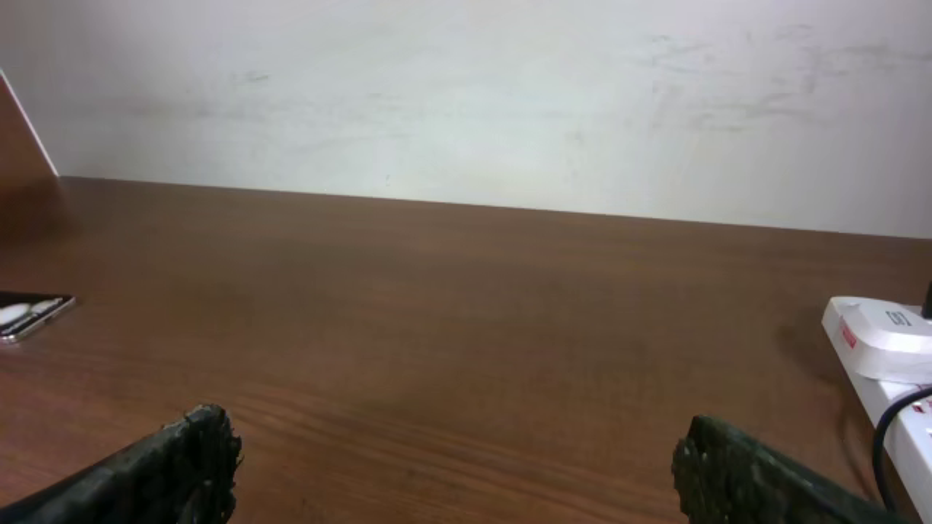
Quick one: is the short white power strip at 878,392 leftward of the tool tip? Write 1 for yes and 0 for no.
0
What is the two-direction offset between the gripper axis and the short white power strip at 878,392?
right: 10.2in and down: 4.9in
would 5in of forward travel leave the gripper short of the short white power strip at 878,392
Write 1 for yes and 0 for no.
1
